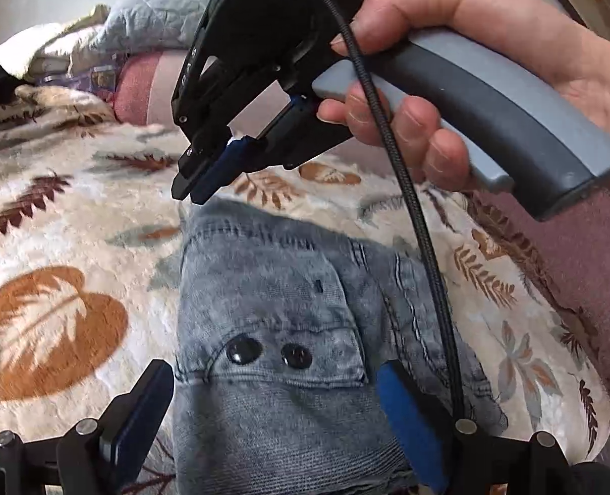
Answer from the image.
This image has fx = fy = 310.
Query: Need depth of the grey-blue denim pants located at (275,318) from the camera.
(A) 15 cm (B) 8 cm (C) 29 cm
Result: A
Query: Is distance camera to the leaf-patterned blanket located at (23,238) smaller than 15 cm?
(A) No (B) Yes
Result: A
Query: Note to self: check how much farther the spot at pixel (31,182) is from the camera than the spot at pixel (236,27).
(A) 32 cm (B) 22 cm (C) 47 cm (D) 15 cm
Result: D
